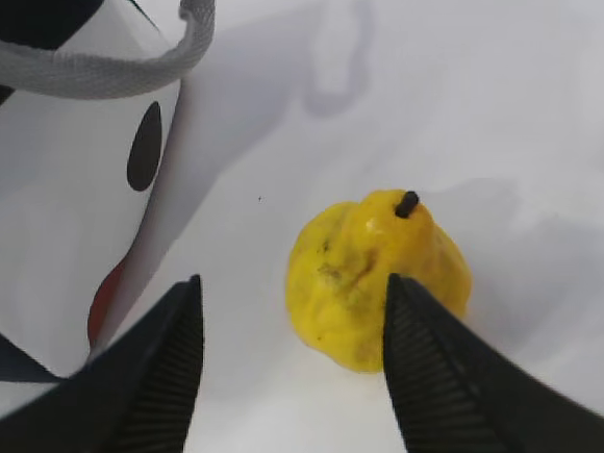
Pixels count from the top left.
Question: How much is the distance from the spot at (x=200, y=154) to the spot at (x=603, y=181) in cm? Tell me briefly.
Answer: My estimate is 22.3 centimeters.

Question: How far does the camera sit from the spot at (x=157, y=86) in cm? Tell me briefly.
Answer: It's 18.3 centimeters away.

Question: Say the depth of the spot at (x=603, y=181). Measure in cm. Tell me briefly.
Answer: Somewhere near 24.8 centimeters.

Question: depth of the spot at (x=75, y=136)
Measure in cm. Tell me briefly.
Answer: Roughly 22.2 centimeters from the viewpoint.

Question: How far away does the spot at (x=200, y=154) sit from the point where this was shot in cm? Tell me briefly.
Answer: 32.3 centimeters or so.

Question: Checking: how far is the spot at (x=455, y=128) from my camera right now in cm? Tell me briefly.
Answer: It's 29.0 centimeters away.

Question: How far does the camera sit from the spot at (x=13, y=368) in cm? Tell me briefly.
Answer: That's 24.0 centimeters.

